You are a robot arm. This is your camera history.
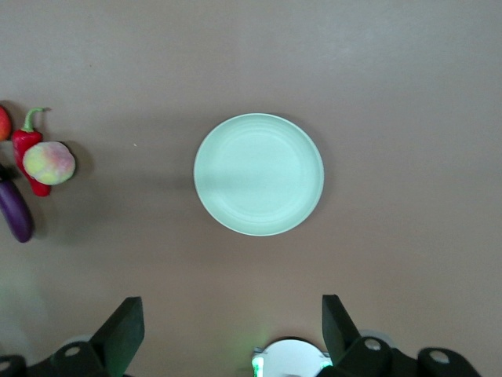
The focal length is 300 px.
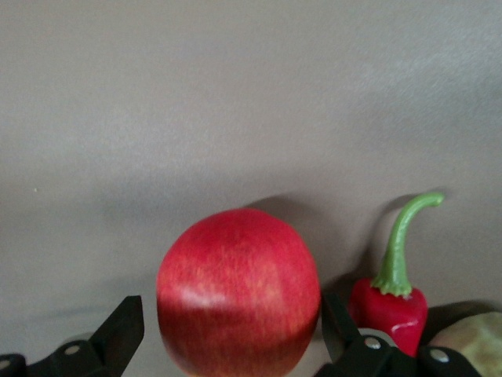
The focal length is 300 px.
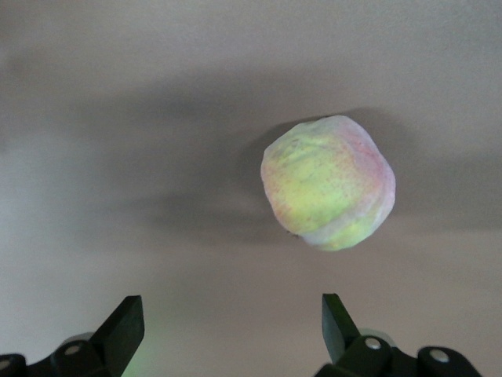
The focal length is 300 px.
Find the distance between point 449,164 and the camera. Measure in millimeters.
~196 millimeters

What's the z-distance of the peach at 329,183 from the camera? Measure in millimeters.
~151 millimeters

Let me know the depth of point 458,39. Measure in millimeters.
~166 millimeters

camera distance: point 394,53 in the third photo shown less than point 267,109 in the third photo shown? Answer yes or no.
yes

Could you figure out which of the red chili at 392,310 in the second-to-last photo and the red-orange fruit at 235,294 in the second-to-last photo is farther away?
the red chili

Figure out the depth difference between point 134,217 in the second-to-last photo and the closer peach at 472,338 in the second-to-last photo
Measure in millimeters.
~53 millimeters

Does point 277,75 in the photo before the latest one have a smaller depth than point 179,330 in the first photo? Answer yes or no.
yes

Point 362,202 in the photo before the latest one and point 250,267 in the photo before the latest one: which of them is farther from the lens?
point 362,202 in the photo before the latest one

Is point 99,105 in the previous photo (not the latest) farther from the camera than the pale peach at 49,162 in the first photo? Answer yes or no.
no

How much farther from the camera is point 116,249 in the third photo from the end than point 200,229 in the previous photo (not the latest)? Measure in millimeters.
526 millimeters

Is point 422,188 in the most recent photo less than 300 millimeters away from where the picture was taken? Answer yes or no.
yes

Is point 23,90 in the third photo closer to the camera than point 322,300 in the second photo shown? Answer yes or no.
no

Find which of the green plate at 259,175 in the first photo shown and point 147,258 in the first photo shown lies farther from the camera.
point 147,258 in the first photo shown

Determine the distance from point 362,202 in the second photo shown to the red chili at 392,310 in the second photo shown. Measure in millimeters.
~55 millimeters

